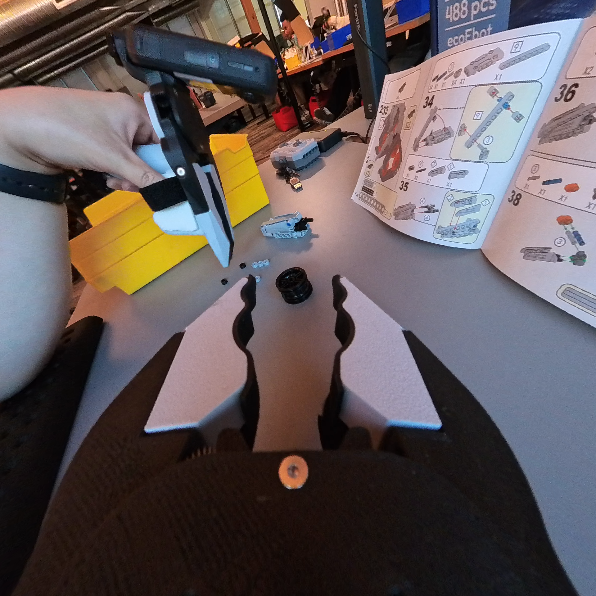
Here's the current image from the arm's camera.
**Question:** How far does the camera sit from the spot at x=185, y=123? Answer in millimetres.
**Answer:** About 207mm

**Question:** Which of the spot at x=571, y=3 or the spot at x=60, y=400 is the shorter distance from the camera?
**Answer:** The spot at x=571, y=3

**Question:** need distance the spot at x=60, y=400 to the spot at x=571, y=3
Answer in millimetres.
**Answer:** About 458mm

